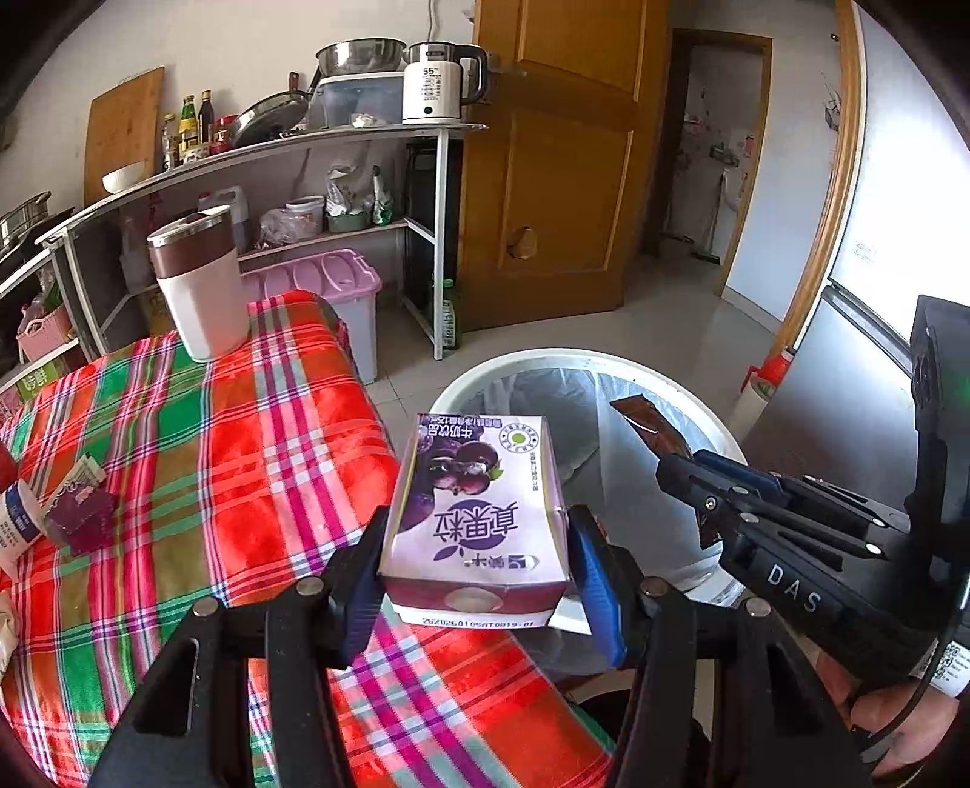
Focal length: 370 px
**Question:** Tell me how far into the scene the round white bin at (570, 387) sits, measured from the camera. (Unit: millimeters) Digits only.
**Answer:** 331

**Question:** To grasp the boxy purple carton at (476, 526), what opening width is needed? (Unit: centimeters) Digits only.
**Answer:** 5.0

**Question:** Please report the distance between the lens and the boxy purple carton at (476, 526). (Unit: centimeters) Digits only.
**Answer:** 10.1

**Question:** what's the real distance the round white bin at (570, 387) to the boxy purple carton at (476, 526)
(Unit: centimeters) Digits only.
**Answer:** 25.1

